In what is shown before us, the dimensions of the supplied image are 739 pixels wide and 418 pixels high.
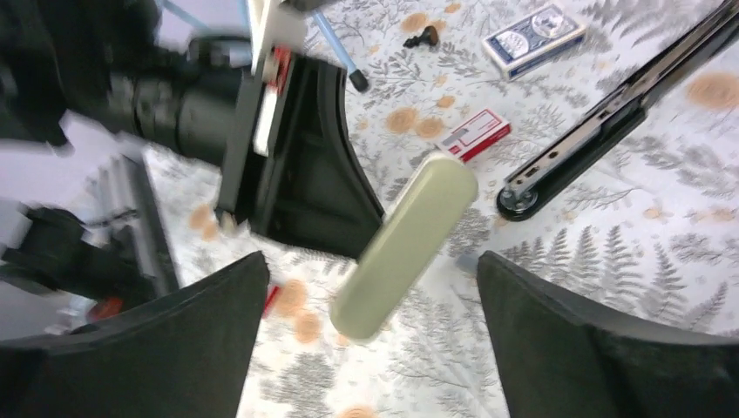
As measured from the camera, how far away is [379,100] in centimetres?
48.1

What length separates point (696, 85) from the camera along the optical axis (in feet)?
1.058

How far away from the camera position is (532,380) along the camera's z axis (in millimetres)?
97

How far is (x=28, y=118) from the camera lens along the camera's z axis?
191mm

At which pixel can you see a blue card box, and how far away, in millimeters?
[533,35], 402 millimeters

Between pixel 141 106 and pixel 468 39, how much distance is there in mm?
398

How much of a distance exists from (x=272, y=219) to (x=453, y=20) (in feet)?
1.387

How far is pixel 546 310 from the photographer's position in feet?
0.289

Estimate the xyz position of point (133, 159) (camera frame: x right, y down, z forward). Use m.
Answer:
(-0.444, -0.099, 0.693)

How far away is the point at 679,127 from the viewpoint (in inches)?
12.27

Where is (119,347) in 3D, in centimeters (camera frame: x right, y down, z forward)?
(-4.3, 2.3, 6.4)

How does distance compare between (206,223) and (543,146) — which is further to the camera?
(206,223)

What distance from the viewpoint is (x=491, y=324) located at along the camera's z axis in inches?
5.12

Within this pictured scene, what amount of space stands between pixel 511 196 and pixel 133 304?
18.54 inches

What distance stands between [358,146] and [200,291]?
0.372 meters

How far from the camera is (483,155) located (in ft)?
1.241

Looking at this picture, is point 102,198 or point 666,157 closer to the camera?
point 666,157

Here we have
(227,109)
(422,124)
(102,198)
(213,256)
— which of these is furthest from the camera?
(102,198)
